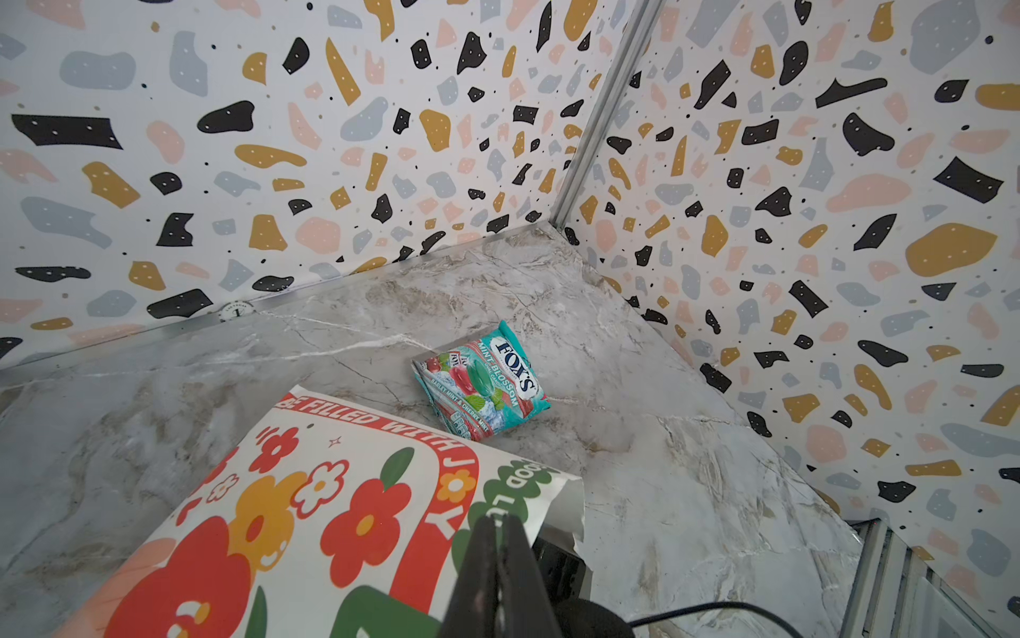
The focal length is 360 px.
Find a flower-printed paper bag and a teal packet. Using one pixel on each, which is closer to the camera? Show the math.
Flower-printed paper bag: pixel (316, 537), depth ≈ 16.8 cm
Teal packet: pixel (479, 382), depth ≈ 44.7 cm
Depths: 16.8 < 44.7
Closer: flower-printed paper bag
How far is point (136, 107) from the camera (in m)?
0.30
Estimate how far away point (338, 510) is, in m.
0.17
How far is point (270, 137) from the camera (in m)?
0.37
